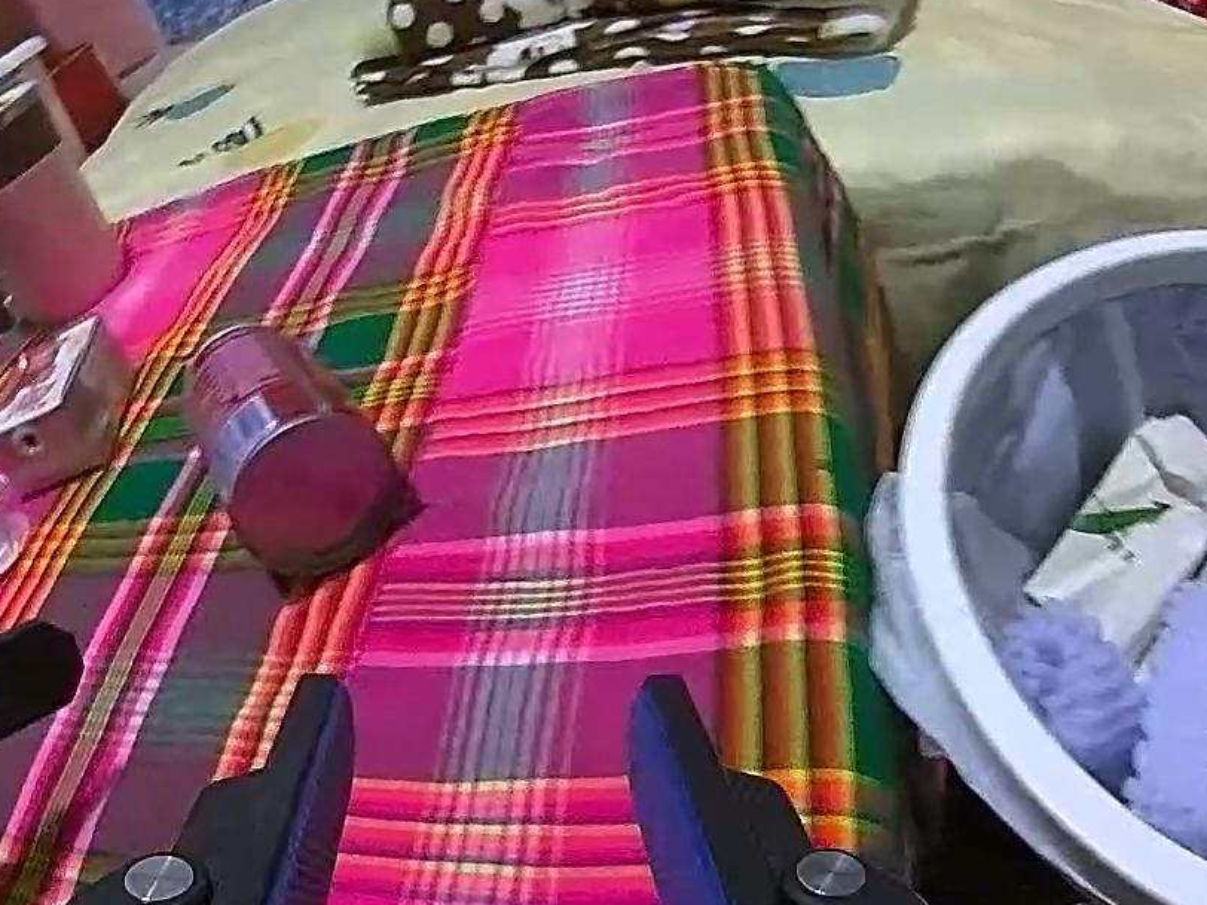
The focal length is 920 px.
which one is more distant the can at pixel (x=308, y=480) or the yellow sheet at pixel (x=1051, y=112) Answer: the yellow sheet
